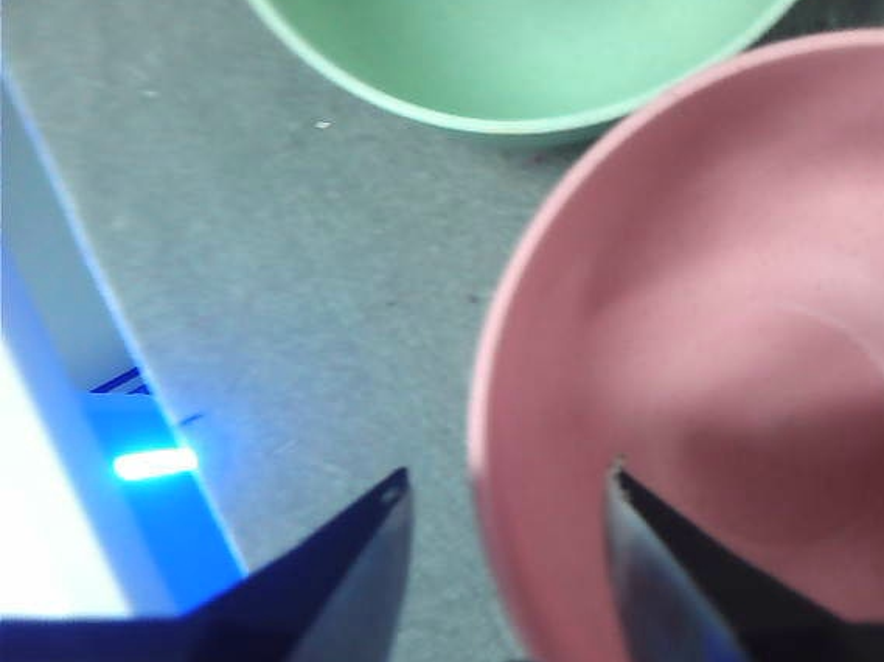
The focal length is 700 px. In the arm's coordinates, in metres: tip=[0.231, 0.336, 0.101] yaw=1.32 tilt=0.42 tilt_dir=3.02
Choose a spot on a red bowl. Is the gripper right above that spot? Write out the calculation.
Red bowl: pixel (777, 337)
Going straight down, the gripper lands at: (509, 484)
Error right in the image ≈ 0.073 m
Error up in the image ≈ 0.033 m
Image right, in the arm's axes = (cos(yaw), sin(yaw)) = (cos(1.32), sin(1.32)) = (0.248, 0.969)
Image up, in the arm's axes = (-sin(yaw), cos(yaw)) = (-0.969, 0.248)
Move = error right × image right + error up × image up = 0.073 × (0.248, 0.969) + 0.033 × (-0.969, 0.248) = (-0.014, 0.079) m
New position = tip + move = (0.231, 0.336) + (-0.014, 0.079) = (0.217, 0.415) m
Distance to move = √((-0.014)² + 0.079²) = 0.080 m
Lined up (within 0.02 m)? 0.080 ≥ 0.02, so no
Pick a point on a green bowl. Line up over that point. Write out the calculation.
Green bowl: pixel (536, 50)
Going straight down, the gripper lands at: (509, 484)
Error right in the image ≈ 0.004 m
Error up in the image ≈ 0.119 m
Image right, in the arm's axes = (cos(yaw), sin(yaw)) = (cos(1.32), sin(1.32)) = (0.248, 0.969)
Image up, in the arm's axes = (-sin(yaw), cos(yaw)) = (-0.969, 0.248)
Move = error right × image right + error up × image up = 0.004 × (0.248, 0.969) + 0.119 × (-0.969, 0.248) = (-0.114, 0.033) m
New position = tip + move = (0.231, 0.336) + (-0.114, 0.033) = (0.117, 0.369) m
Distance to move = √((-0.114)² + 0.033²) = 0.119 m
Lined up already (within 0.02 m)? 0.119 ≥ 0.02, so no
